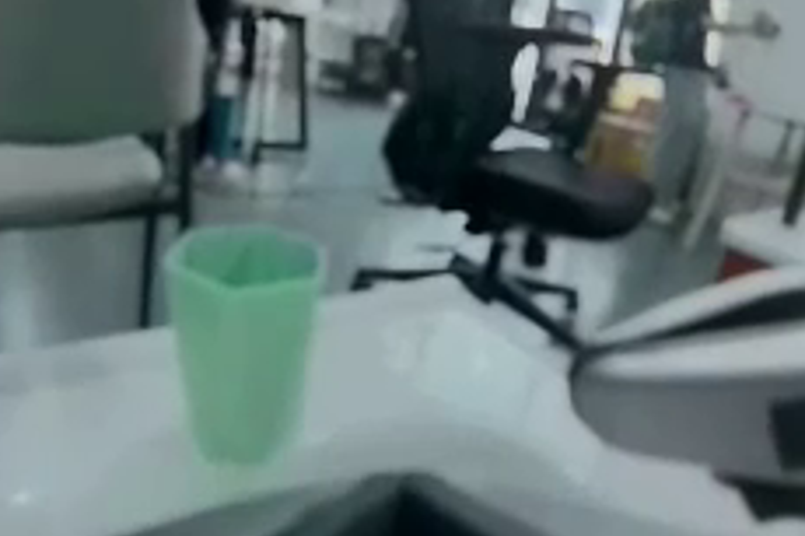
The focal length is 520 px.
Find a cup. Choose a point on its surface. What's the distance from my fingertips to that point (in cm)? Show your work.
Where the fingertips would meet: pixel (429, 456), depth ≈ 11.0 cm
Cup: pixel (250, 338), depth ≈ 19.7 cm
Ahead = object depth − fingertip depth = 19.7 − 11.0 = 8.7 cm
Right of the fingertips ≈ -6.3 cm
Down from the fingertips ≈ -0.5 cm
Straight-line distance = √(ahead² + right² + down²) = √(8.7² + (-6.3)² + (-0.5)²) = 10.8 cm
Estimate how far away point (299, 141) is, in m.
2.842
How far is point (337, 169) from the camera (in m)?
2.618
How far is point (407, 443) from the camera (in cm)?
25.8
